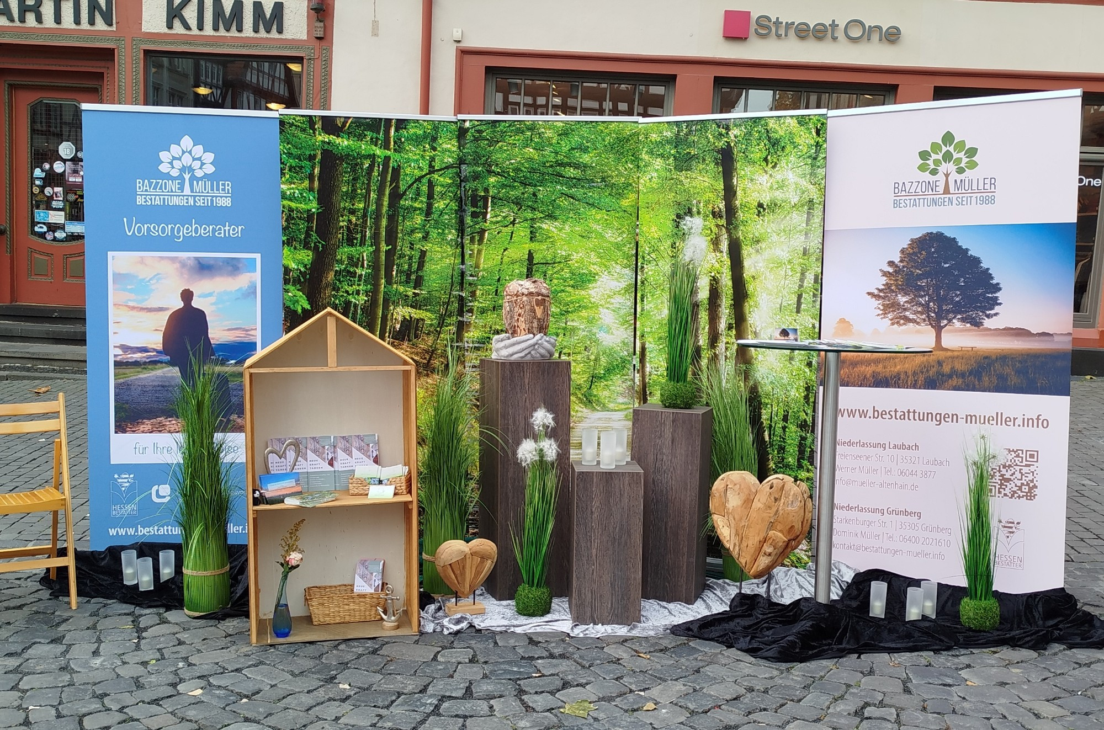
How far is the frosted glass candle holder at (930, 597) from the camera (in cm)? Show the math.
Opposite edges: (929, 580), (929, 617)
Actual span: about 16.2 cm
Span in the image = 617 - 580 = 37 px
Focal length: about 920 px
Distance from the camera = focal length * actual span / span in the image = 920 * 16.2 / 37 = 402.8 cm
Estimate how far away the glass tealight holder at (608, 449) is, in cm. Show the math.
Opposite edges: (608, 430), (607, 468)
Actual span: about 16.5 cm
Span in the image = sqrt((608 - 607)^2 + (468 - 430)^2) = 38 px
Distance from the camera = focal length * actual span / span in the image = 920 * 16.5 / 38 = 399.5 cm
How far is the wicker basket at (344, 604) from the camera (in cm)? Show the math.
Opposite edges: (306, 605), (384, 600)
Actual span: about 32.4 cm
Span in the image = sqrt((384 - 306)^2 + (605 - 600)^2) = 78 px
Distance from the camera = focal length * actual span / span in the image = 920 * 32.4 / 78 = 382.2 cm
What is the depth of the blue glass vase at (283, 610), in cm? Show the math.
Opposite edges: (282, 575), (288, 637)
Actual span: about 24.3 cm
Span in the image = sqrt((288 - 282)^2 + (637 - 575)^2) = 62 px
Distance from the camera = focal length * actual span / span in the image = 920 * 24.3 / 62 = 360.6 cm
